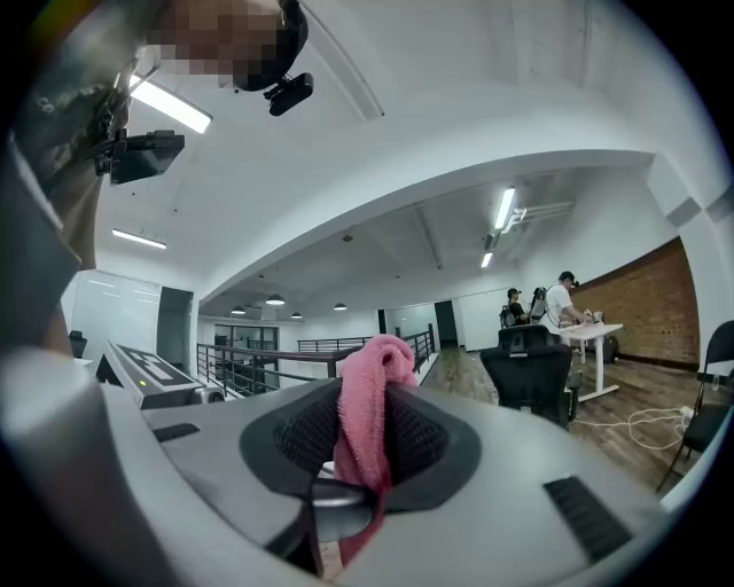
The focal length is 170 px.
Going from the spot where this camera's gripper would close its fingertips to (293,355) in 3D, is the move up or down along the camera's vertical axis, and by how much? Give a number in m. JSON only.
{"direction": "down", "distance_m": 0.545}

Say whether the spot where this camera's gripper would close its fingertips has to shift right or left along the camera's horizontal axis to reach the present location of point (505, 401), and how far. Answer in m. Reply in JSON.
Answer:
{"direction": "right", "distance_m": 0.877}

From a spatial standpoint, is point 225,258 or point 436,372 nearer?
point 225,258

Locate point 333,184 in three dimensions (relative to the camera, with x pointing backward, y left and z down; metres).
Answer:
(-1.510, 0.325, -1.039)

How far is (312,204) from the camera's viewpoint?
1.600m

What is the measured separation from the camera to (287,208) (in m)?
1.838

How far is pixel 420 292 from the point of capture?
528.1 cm

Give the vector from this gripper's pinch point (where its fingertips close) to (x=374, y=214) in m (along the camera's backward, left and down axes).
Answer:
(-1.290, -0.075, -0.696)

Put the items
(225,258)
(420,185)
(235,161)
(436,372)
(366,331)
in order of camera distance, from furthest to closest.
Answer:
(366,331), (436,372), (225,258), (235,161), (420,185)

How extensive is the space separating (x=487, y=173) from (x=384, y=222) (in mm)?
2545

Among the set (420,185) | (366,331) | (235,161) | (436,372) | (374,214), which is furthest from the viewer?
(366,331)

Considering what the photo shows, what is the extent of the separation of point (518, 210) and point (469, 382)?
3042mm

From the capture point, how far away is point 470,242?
4.221 metres

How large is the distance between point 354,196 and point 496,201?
3111 mm

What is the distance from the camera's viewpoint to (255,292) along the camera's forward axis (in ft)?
19.976

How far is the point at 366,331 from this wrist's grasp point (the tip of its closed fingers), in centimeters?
547.8

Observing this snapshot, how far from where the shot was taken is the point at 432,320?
4982 mm

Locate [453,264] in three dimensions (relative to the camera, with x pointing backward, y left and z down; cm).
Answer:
(-505.0, -274.0, -82.0)

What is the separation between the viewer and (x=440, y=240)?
13.618ft

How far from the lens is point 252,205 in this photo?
7.405ft

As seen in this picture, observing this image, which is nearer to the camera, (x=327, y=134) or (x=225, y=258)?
(x=327, y=134)

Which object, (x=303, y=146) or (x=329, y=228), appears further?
(x=303, y=146)

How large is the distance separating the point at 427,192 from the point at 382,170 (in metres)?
0.422

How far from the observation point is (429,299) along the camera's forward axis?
5.133m

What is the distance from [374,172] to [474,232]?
362.9 cm

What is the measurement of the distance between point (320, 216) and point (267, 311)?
230.94 inches

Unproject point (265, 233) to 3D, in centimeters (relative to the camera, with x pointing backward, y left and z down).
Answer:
(-200.3, 131.9, -74.5)
